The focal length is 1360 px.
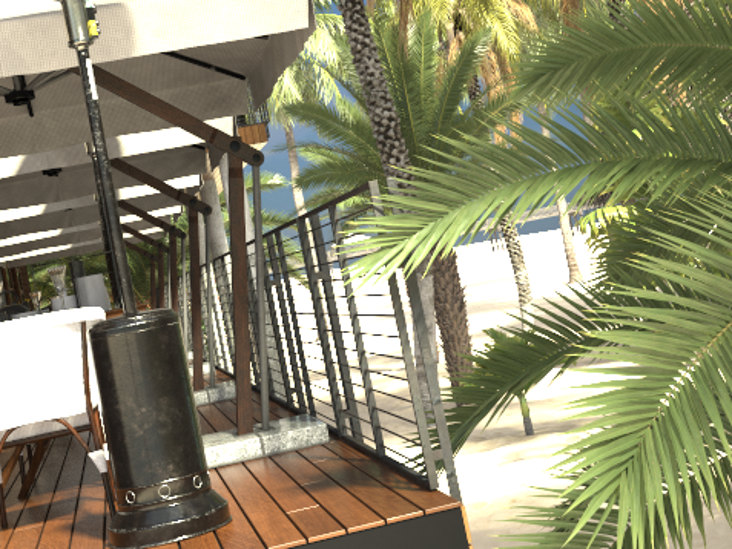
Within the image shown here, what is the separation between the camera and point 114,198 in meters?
4.54

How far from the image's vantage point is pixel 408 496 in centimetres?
435

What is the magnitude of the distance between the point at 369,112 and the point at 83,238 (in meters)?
4.86

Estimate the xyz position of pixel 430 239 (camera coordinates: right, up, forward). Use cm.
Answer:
(20, 11, 420)

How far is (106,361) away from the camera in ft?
14.5

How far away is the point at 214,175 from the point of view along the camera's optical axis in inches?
1072

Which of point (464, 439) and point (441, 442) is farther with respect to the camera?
point (464, 439)

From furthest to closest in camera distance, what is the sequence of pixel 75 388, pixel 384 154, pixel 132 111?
pixel 384 154 > pixel 132 111 > pixel 75 388

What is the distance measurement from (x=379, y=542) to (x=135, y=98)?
2.87m

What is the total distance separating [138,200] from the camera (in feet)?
46.1

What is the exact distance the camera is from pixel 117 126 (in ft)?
24.2

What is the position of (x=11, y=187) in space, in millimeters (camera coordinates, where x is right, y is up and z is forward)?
(-2757, 675, 10538)

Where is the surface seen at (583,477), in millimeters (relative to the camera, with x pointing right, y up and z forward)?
(414, -383, 2650)

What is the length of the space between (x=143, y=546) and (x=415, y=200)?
1383 mm

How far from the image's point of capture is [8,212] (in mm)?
11494

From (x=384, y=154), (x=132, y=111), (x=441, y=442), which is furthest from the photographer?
(x=384, y=154)

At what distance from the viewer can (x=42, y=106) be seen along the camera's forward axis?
7239 millimetres

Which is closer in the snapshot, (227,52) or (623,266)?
(623,266)

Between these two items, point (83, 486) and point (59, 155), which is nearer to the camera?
point (83, 486)

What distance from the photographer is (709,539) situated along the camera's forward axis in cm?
1072

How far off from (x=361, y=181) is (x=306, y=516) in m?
17.9

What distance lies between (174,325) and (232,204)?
181 centimetres

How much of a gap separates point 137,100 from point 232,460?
1679 millimetres
